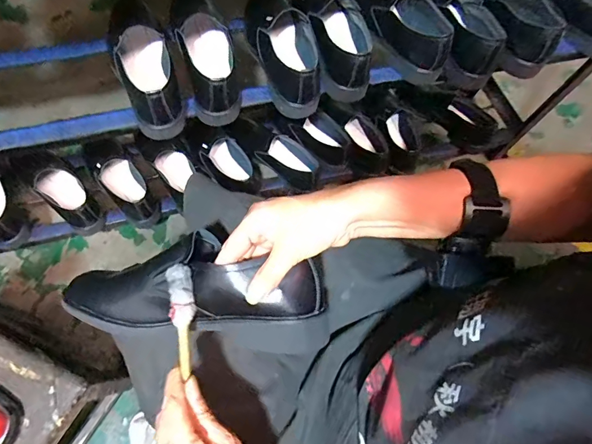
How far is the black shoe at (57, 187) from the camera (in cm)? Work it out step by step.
Opposite edges: (23, 154), (102, 227)
Real size parallel to the image plane ≈ 23.1 cm
Size in pixels = sqrt((102 - 23)^2 + (227 - 154)^2) = 108 px
Focal length ≈ 400 px
Depth = focal length * real size / size in pixels = 400 * 23.1 / 108 = 85.6 cm
